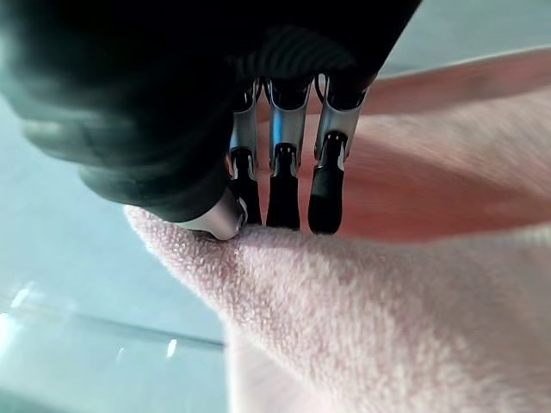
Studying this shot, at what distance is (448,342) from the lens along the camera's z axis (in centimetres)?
8.1

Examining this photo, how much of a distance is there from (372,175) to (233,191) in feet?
0.459

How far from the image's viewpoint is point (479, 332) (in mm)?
81

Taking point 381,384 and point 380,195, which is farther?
point 380,195

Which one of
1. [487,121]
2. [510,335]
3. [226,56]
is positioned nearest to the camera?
[226,56]

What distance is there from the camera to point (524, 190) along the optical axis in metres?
0.195

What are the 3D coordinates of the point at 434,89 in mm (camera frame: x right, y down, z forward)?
(118, -89, 189)

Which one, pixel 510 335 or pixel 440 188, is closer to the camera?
pixel 510 335

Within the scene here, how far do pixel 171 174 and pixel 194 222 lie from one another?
0.091 ft

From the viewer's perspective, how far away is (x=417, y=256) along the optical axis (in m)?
0.108

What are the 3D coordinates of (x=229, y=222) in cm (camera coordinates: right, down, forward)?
(-1.2, 0.1, 9.7)

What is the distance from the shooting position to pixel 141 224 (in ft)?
0.332

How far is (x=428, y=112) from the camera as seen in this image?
0.641 feet

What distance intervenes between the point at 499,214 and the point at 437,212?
0.042 meters

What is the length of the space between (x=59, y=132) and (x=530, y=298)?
0.749ft

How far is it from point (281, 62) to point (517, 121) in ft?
0.654

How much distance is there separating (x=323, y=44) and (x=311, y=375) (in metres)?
0.105

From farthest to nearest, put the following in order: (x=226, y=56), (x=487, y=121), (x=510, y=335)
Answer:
(x=487, y=121) > (x=510, y=335) > (x=226, y=56)

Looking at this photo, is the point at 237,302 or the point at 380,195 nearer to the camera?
the point at 237,302

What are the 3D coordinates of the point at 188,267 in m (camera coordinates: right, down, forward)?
(-0.029, 0.019, 0.105)

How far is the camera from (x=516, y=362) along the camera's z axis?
0.080 meters

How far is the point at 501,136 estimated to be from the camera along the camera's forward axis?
18.9 cm

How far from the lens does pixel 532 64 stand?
17.2 centimetres
